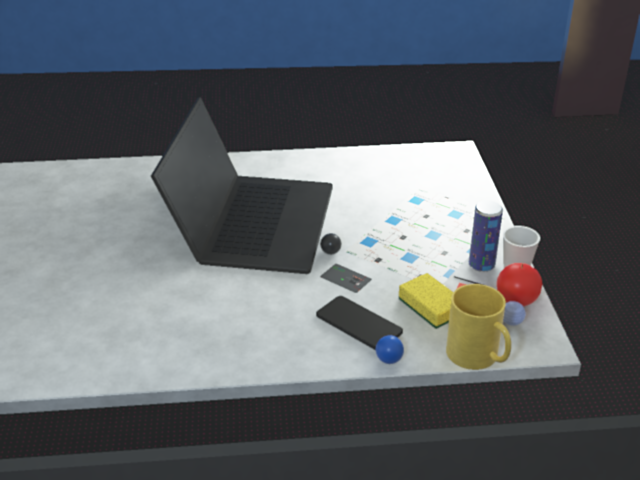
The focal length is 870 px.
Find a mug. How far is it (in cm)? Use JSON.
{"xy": [476, 332], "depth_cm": 140.9}
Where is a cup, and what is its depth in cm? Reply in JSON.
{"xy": [519, 245], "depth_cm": 161.1}
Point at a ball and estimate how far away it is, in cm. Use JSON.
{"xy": [330, 243], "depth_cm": 169.7}
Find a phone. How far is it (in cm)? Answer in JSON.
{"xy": [357, 321], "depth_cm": 154.6}
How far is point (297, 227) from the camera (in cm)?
178.2
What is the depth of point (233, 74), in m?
4.192
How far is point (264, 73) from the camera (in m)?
4.201
